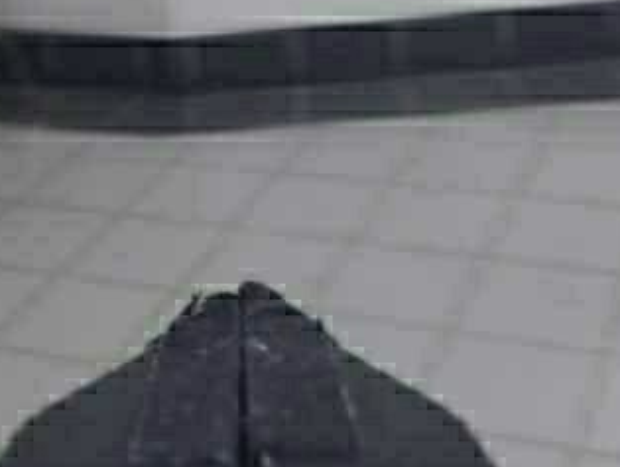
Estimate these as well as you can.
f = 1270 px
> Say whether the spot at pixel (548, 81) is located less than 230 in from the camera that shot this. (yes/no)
yes
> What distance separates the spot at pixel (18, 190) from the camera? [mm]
2847 mm or so.
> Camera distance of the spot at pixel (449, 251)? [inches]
I'd say 95.7 in.
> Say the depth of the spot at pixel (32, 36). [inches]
About 128.0 in.
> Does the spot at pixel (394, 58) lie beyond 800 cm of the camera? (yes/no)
no
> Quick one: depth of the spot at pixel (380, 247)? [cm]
Roughly 247.3 cm from the viewpoint.
